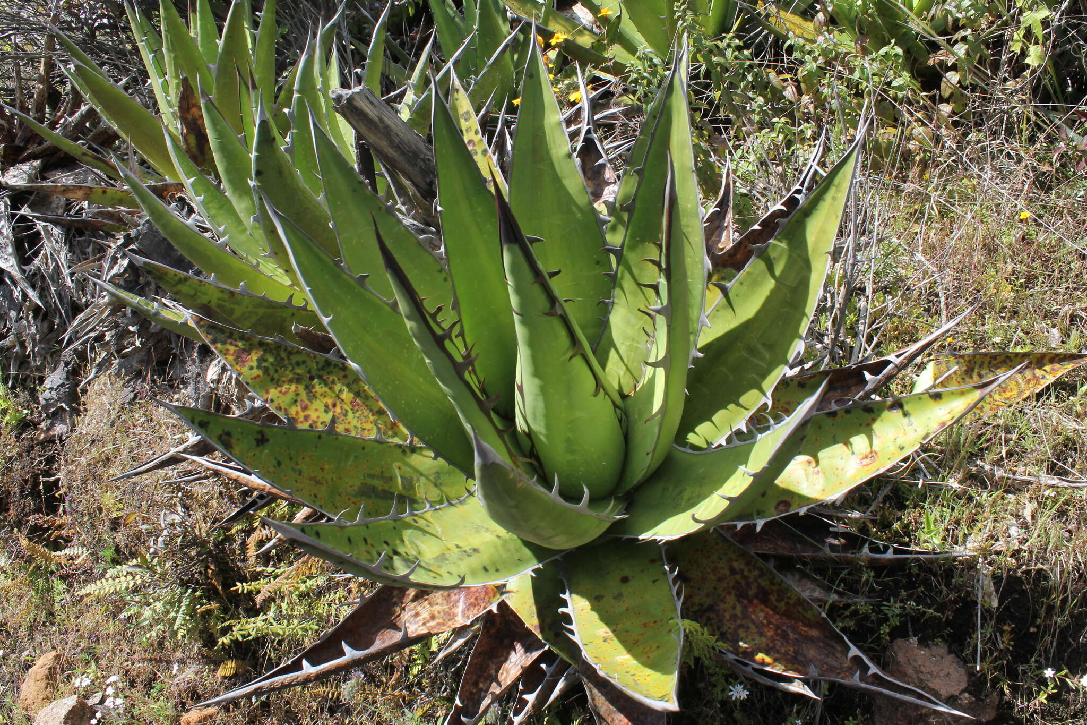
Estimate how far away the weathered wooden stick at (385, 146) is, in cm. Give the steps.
Edge pixels: (330, 91), (435, 188)
True size ~ 36.7 cm
Size in pixels = sqrt((435 - 330)**2 + (188 - 91)**2) = 143 px
Focal length ~ 720 px
Depth = focal length * true size / size in pixels = 720 * 36.7 / 143 = 184.8 cm
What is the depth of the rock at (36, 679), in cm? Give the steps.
Edge pixels: (44, 654), (34, 714)
True size ~ 22.4 cm
Size in pixels = sqrt((44 - 34)**2 + (714 - 654)**2) = 61 px
Depth = focal length * true size / size in pixels = 720 * 22.4 / 61 = 264.4 cm
